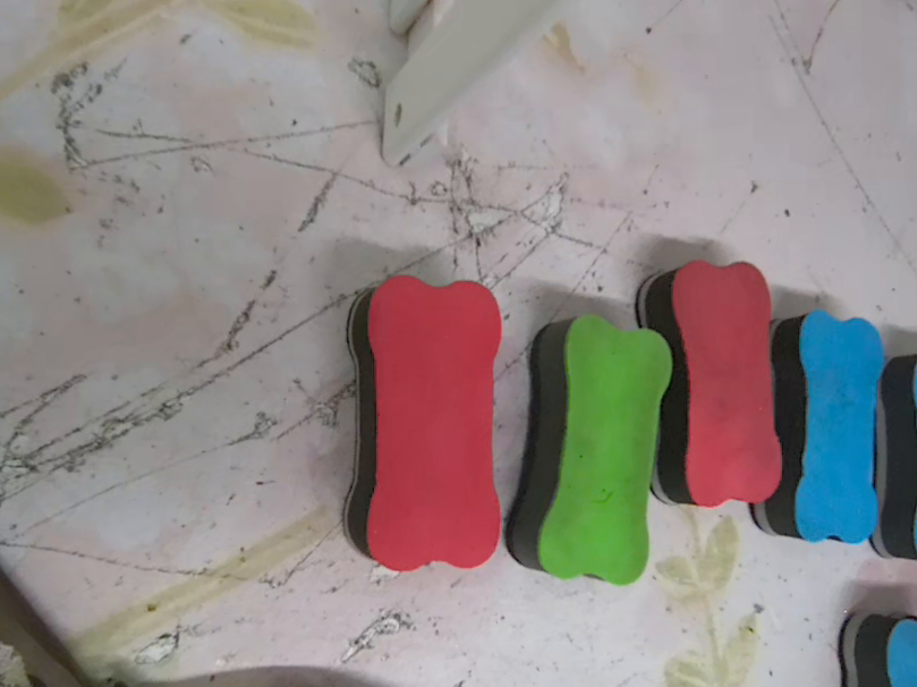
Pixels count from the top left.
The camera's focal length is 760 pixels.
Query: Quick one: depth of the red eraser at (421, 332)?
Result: 199 mm
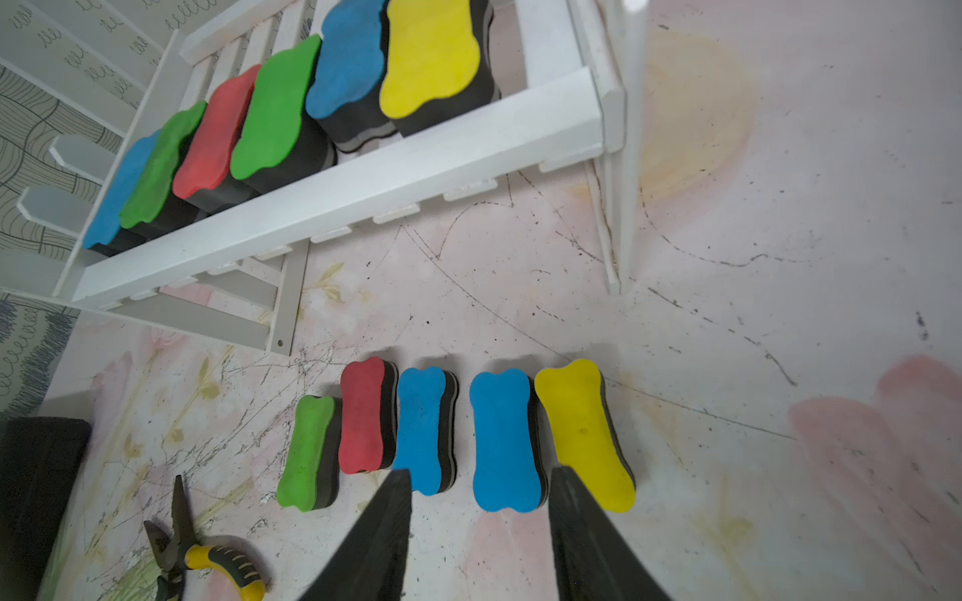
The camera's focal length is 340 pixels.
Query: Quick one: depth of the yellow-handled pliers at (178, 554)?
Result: 263 mm
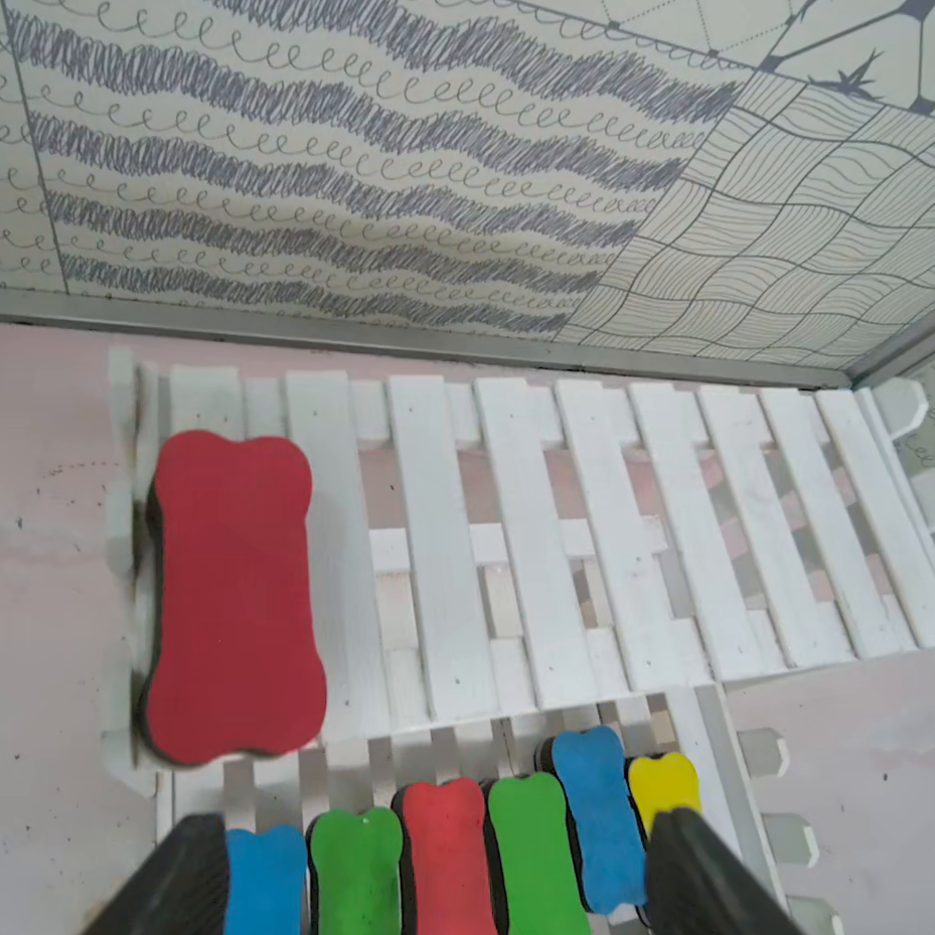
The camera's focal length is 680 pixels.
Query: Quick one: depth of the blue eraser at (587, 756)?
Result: 320 mm
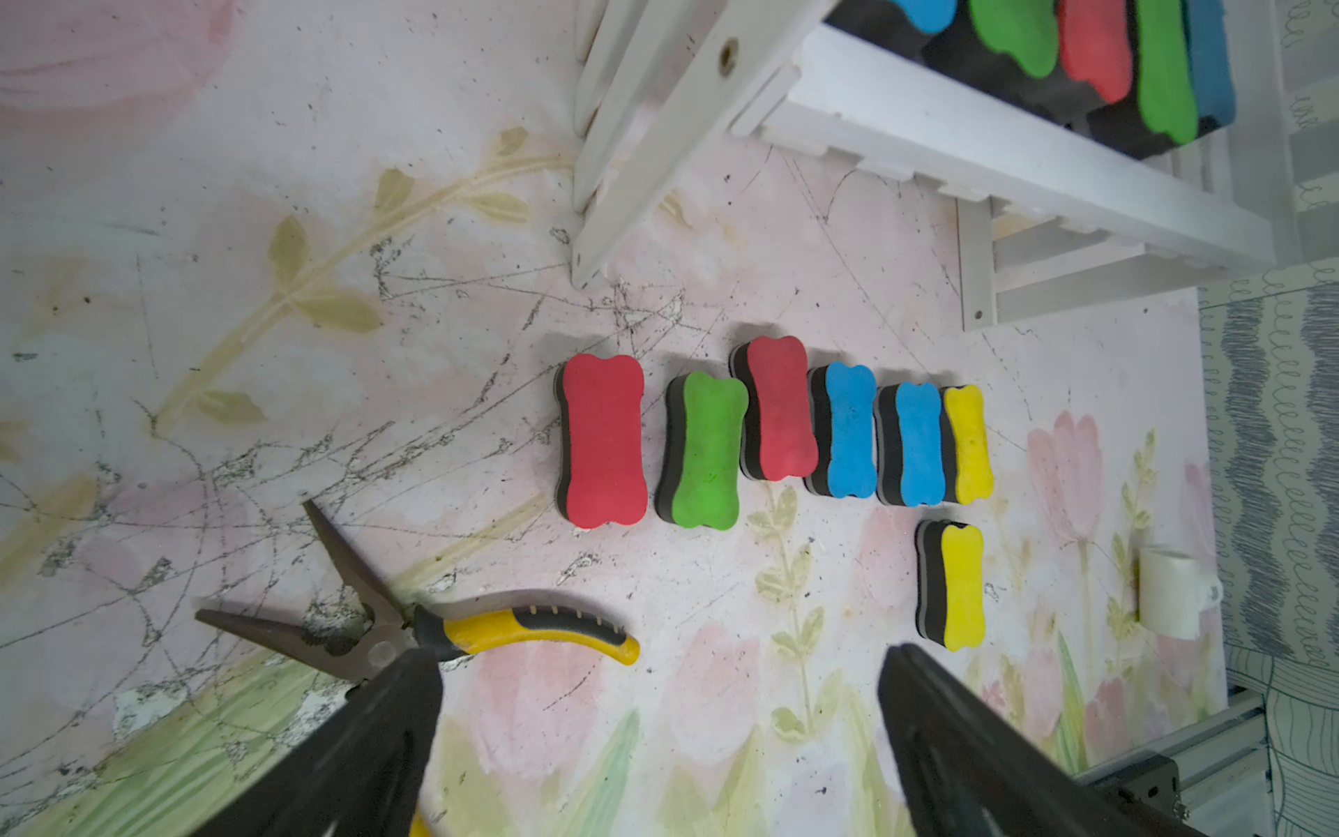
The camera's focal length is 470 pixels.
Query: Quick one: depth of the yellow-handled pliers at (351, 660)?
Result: 173 mm
